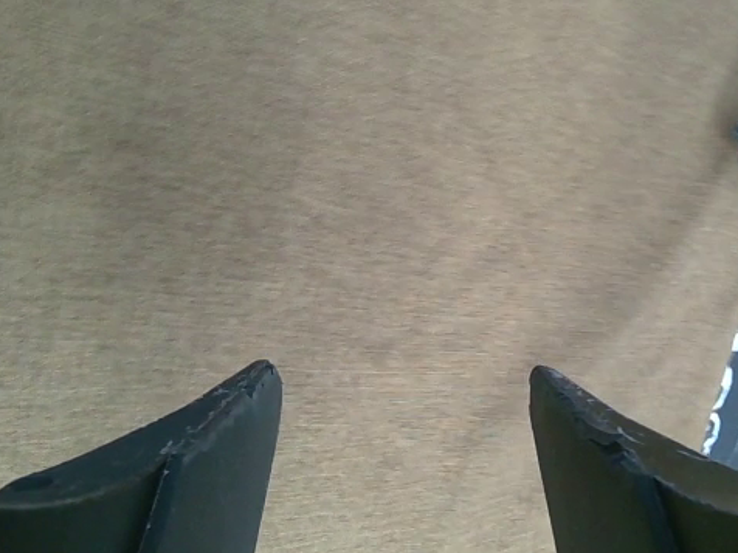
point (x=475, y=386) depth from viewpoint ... 12 inches
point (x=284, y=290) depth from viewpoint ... 10 inches
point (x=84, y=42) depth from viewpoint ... 8 inches
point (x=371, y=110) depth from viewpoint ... 10 inches
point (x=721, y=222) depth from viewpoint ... 15 inches
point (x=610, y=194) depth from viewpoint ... 12 inches
